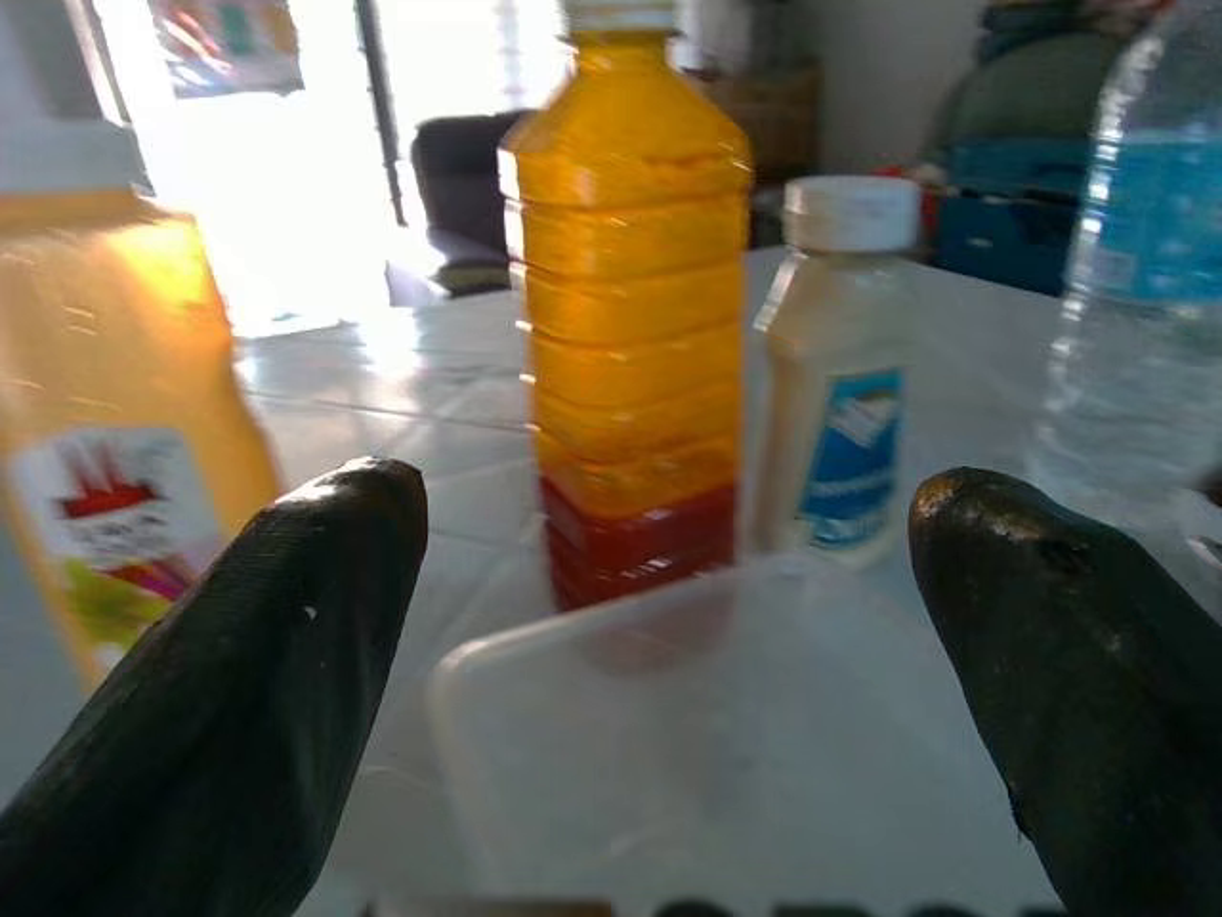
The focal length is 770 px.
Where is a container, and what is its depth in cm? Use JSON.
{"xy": [625, 180], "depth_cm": 19.4}
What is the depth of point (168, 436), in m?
0.157
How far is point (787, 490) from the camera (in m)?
0.277
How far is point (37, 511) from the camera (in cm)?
15.3
